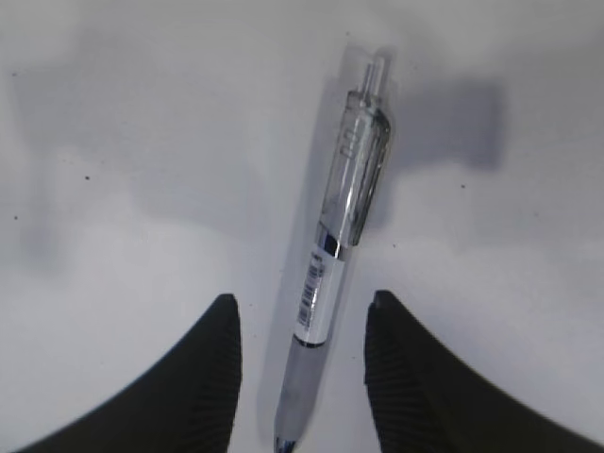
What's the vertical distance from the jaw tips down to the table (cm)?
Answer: 4.0 cm
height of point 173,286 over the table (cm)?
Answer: 0.0 cm
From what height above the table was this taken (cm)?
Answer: 15.1 cm
